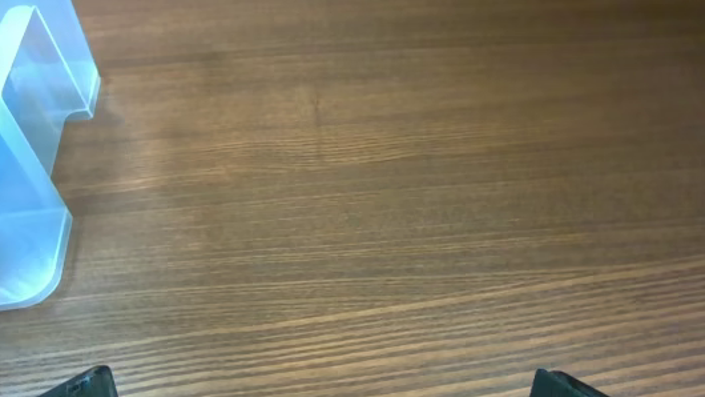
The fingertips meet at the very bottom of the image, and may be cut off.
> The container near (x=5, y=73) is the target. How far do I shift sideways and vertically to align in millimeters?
left: 180, up: 52
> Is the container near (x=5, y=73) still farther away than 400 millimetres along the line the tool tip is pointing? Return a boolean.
False
